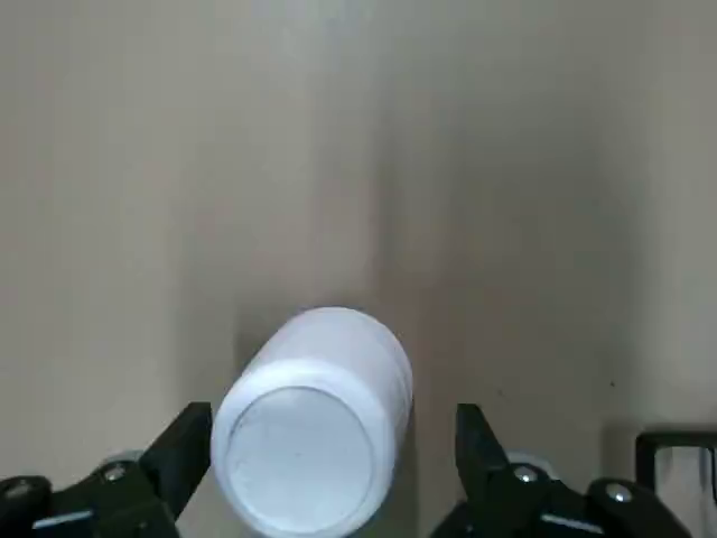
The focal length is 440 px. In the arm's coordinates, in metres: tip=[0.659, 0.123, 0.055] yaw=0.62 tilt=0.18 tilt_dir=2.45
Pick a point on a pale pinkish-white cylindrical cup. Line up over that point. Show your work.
Pale pinkish-white cylindrical cup: at (313, 427)
Where the gripper would land: (337, 416)
Gap right in the picture ≈ -0.003 m
Gap up in the picture ≈ 0.006 m, after correcting for the viewing angle (in raw pixels, the point is below the landing spot)
Picture right, in the arm's axes = (cos(yaw), sin(yaw)) = (cos(0.62), sin(0.62)) = (0.814, 0.581)
Picture up, in the arm's axes = (-sin(yaw), cos(yaw)) = (-0.581, 0.814)
Move = gap right * picture right + gap up * picture up = -0.003 * (0.814, 0.581) + 0.006 * (-0.581, 0.814) = (-0.006, 0.003) m
Target = tip + move = (0.659, 0.123) + (-0.006, 0.003) = (0.653, 0.126) m
Length of the move = sqrt((-0.006)^2 + 0.003^2) = 0.007 m
Already lined up (within 0.02 m)? 0.007 < 0.02, so yes
